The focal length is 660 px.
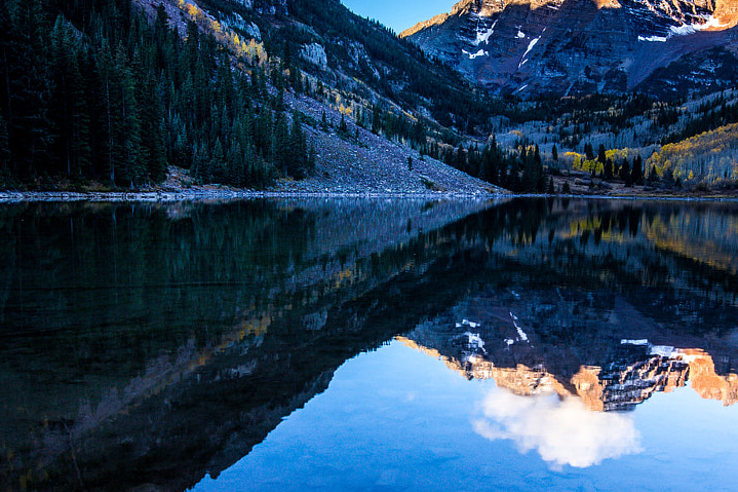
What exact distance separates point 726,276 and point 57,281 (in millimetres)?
24511

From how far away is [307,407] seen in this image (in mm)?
10408

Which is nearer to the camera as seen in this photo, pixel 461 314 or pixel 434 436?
pixel 434 436

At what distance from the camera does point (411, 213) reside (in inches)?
2922

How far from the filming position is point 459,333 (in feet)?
52.4

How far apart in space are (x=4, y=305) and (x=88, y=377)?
668 centimetres

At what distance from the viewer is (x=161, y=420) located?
9313mm

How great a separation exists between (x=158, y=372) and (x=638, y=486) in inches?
317

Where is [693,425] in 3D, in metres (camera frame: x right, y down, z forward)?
(5.01, 2.78, 9.60)

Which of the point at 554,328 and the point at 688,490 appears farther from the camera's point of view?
the point at 554,328

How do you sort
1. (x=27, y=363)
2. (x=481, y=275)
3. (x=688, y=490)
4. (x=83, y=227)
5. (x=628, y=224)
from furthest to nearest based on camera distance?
1. (x=628, y=224)
2. (x=83, y=227)
3. (x=481, y=275)
4. (x=27, y=363)
5. (x=688, y=490)

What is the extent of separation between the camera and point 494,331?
16264mm

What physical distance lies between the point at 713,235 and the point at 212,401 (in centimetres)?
4722

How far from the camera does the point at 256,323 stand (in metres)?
15.8

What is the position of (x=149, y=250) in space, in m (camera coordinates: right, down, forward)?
(-9.38, 0.35, 29.15)

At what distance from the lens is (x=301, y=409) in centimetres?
1029

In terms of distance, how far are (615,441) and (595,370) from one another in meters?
3.95

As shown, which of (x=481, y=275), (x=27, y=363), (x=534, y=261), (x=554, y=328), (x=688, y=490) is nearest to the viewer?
(x=688, y=490)

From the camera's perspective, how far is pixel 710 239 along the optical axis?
44.2m

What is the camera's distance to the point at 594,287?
2403cm

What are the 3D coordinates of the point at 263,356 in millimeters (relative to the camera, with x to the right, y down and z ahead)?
(-2054, 2262, 13028)

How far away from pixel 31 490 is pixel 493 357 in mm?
9085

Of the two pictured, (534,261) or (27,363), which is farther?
(534,261)
